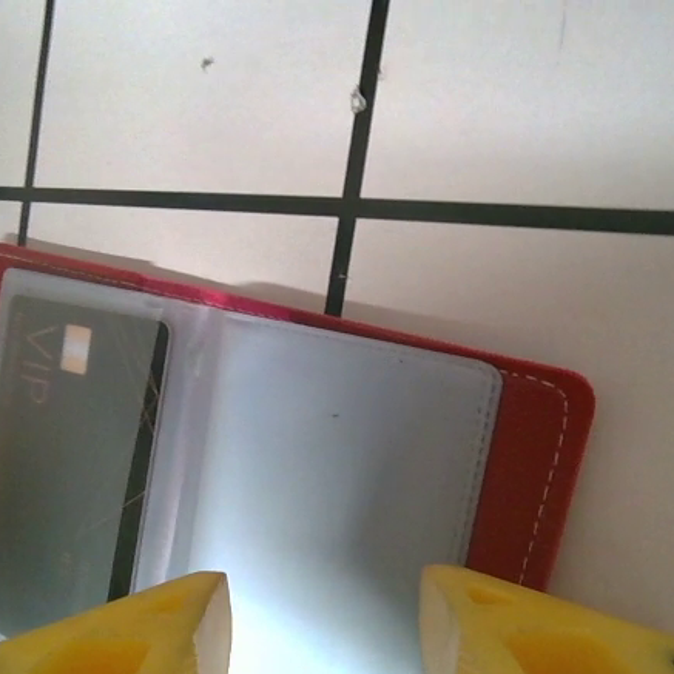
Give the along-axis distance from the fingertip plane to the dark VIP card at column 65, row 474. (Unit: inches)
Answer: 2.0in.
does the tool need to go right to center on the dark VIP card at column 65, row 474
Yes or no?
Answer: No
